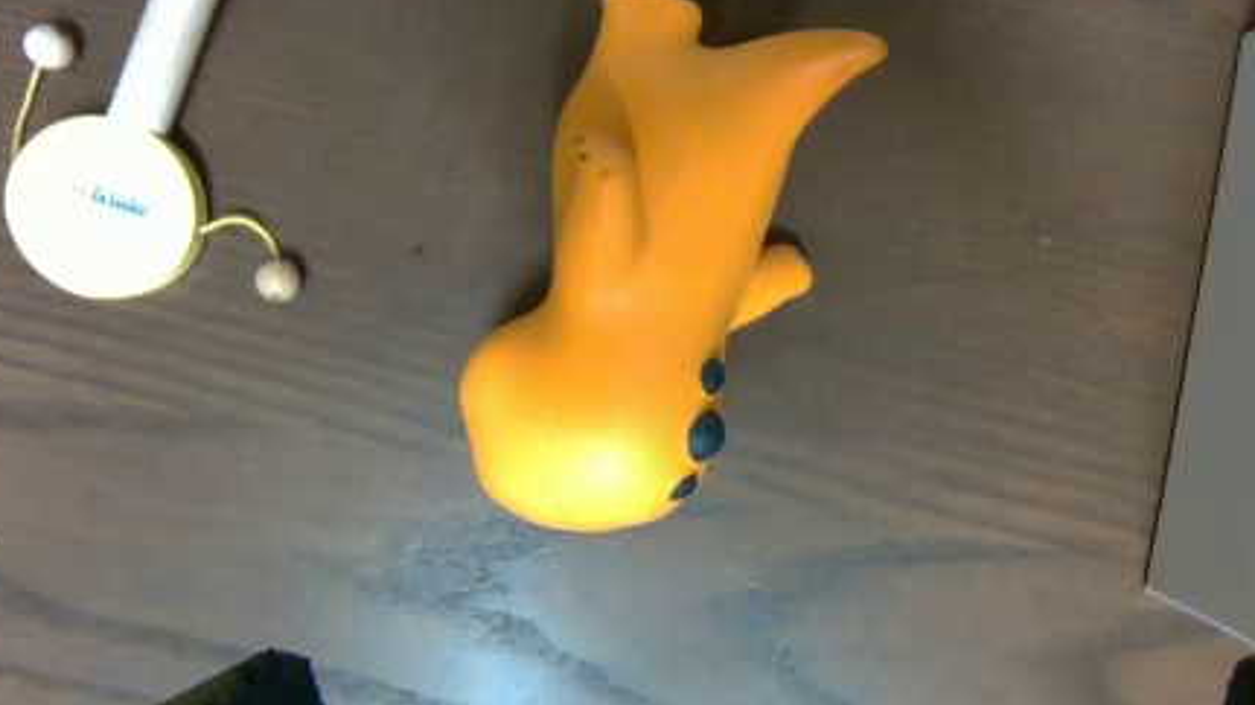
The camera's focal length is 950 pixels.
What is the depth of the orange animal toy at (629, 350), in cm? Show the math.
Physical span ≈ 12.9 cm
Opposite edges: (563, 529), (742, 46)
Span in the image = √((742 - 563)² + (529 - 46)²) = 515 px
Distance = focal length × physical span / span in the image = 950 × 12.9 / 515 = 23.8 cm
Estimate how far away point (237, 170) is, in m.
0.273
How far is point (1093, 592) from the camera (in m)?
0.313
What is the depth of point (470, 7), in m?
0.279
